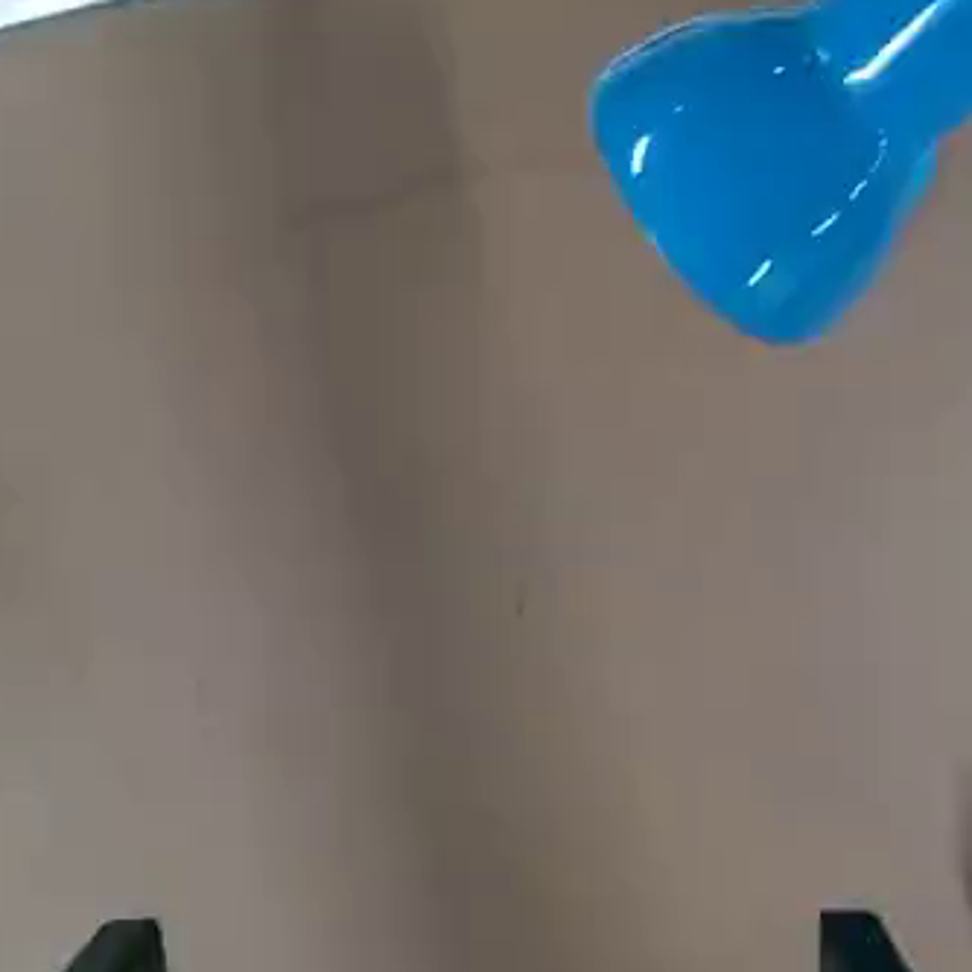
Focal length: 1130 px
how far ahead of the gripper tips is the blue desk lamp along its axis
~18.3 centimetres

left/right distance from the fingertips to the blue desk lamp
right 6.5 centimetres

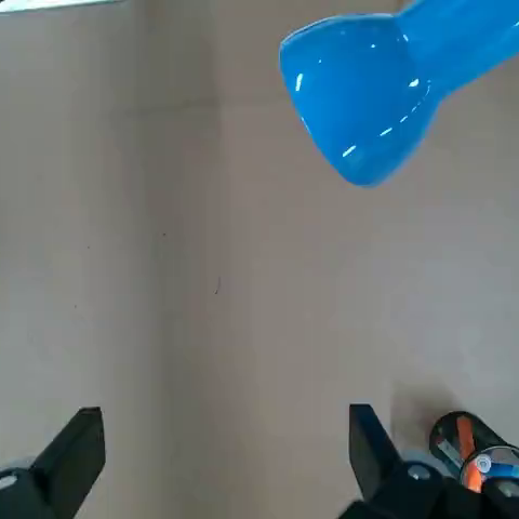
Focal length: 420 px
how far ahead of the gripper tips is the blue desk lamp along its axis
~9.1 centimetres

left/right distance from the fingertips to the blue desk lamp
right 7.1 centimetres

